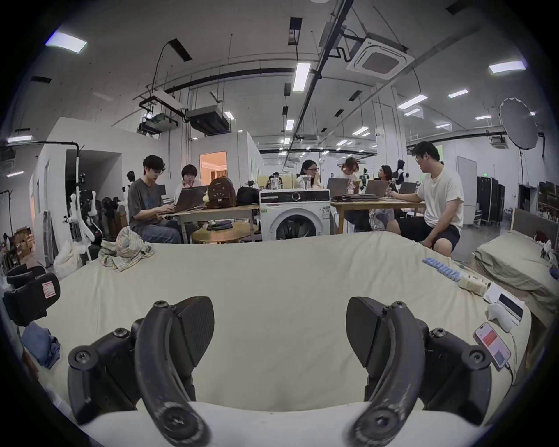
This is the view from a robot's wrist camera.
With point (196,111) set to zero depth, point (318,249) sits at -317.6 cm.
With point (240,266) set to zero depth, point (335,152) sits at 636.5 cm.
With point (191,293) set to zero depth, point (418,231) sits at 62.1 cm.
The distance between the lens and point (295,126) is 653.5 cm.
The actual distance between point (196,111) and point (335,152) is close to 602.6 cm.
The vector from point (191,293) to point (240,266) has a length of 24.0 cm.
